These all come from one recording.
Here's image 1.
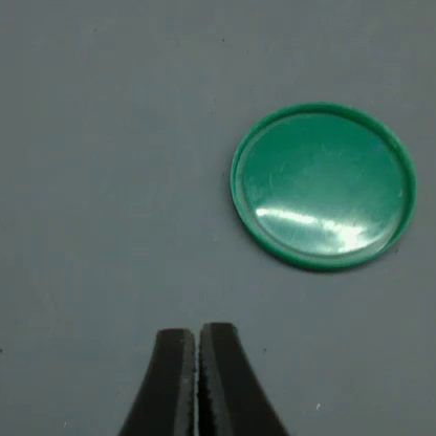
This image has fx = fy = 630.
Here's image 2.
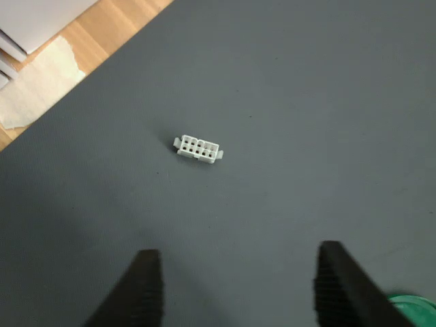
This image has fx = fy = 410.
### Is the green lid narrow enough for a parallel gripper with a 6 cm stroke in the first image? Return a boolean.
false

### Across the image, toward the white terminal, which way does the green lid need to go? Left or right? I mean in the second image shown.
left

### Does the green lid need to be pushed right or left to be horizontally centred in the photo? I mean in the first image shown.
left

